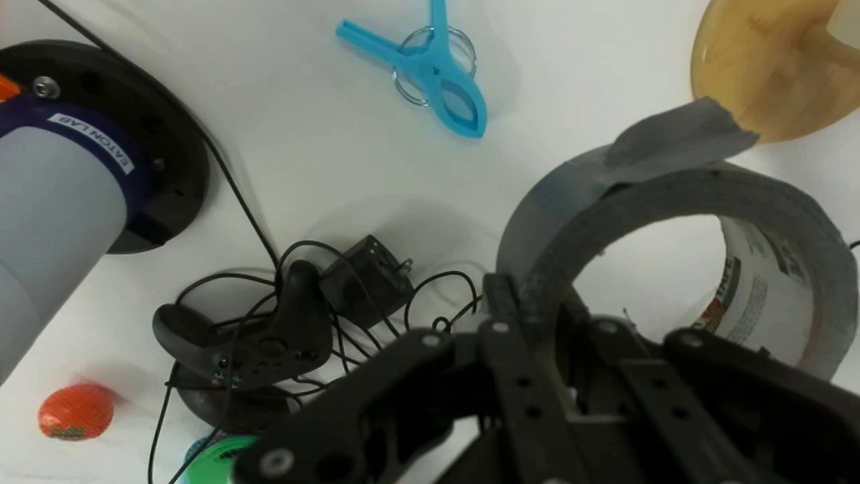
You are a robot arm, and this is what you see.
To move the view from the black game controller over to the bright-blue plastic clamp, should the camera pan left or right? Right.
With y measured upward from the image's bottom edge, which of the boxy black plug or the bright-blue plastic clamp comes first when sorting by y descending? The bright-blue plastic clamp.
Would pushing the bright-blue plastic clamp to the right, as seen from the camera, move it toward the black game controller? No.
